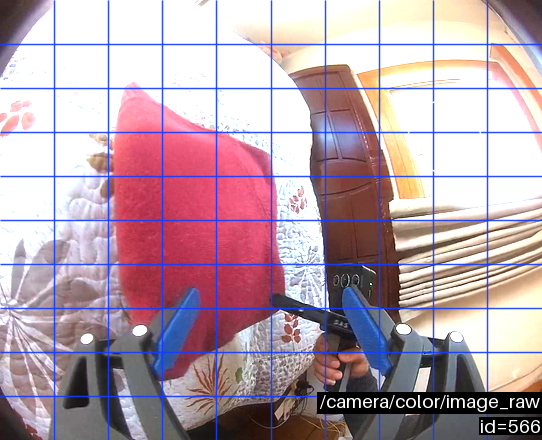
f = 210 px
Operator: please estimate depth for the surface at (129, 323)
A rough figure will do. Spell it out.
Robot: fourteen centimetres
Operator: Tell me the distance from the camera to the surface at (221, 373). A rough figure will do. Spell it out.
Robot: twenty-three centimetres
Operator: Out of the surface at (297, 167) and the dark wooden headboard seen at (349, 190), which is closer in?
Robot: the surface at (297, 167)
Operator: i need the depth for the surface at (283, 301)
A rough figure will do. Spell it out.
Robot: twenty-five centimetres
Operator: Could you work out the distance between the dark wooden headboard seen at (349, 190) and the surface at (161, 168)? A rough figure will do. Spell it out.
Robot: ninety-four centimetres
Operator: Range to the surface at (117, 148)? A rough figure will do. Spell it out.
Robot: fourteen centimetres
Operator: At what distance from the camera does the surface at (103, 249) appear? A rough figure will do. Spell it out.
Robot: thirteen centimetres
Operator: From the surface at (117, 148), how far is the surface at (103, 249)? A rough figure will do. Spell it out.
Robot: nine centimetres
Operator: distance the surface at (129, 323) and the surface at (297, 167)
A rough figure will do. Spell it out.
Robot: fifty centimetres
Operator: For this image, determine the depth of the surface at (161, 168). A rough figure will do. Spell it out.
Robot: fifteen centimetres
